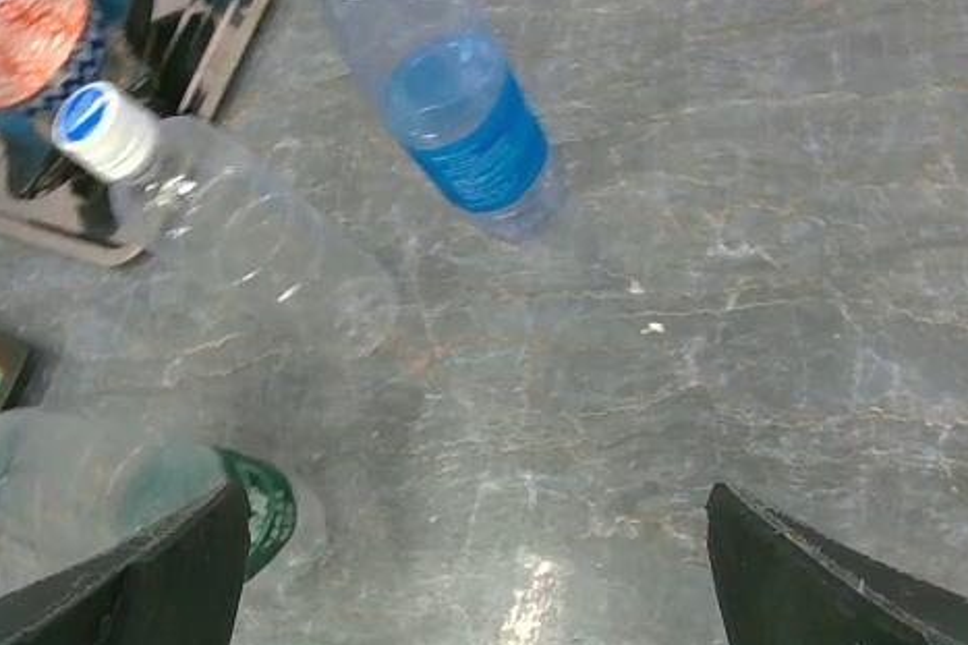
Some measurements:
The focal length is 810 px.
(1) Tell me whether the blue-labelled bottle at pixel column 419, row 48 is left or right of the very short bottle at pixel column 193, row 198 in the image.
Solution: right
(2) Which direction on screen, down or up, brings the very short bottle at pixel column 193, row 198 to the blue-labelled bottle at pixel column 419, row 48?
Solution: up
